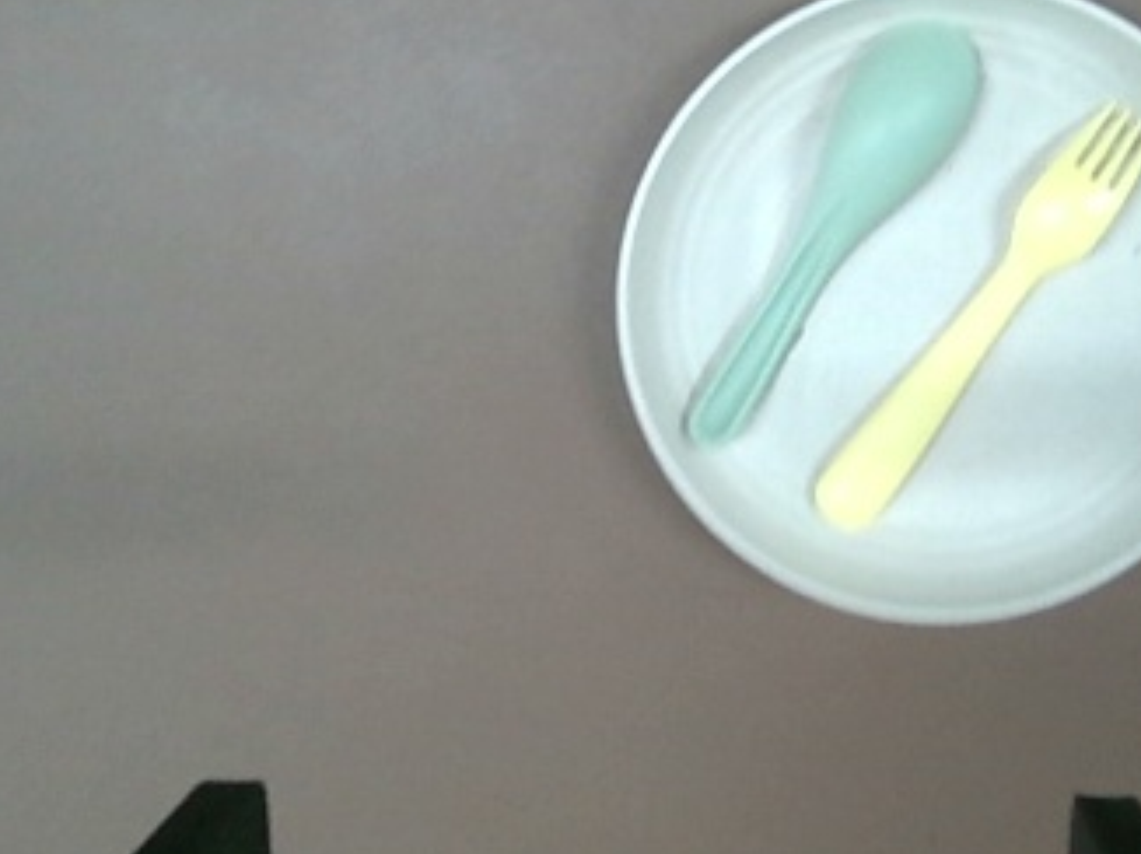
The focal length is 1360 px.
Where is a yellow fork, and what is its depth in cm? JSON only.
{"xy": [1083, 187], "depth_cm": 41.3}
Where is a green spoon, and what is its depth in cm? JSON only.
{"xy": [911, 82], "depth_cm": 40.8}
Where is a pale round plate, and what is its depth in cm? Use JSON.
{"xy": [1100, 428], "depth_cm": 43.7}
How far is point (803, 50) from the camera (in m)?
0.416
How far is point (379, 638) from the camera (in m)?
0.469
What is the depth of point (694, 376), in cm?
44.2
